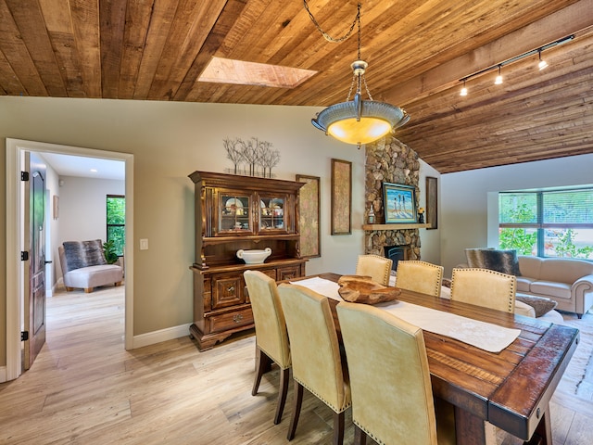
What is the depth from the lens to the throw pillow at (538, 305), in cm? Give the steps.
Edge pixels: (515, 298), (556, 304)
Physical span across the view ≈ 36.9 cm
Span in pixels = sqrt((556 - 515)^2 + (304 - 298)^2) = 41 px
Focal length ≈ 270 px
Depth = focal length * physical span / span in pixels = 270 * 36.9 / 41 = 243.0 cm
